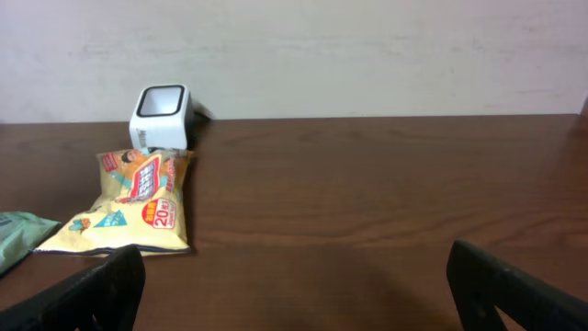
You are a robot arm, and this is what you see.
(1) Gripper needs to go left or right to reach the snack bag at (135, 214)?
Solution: Left, no doubt.
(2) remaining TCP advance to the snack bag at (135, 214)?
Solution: Approx. 17.9 centimeters.
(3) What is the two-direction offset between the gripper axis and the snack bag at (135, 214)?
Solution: Shift 15.9 centimeters left and 10.0 centimeters down.
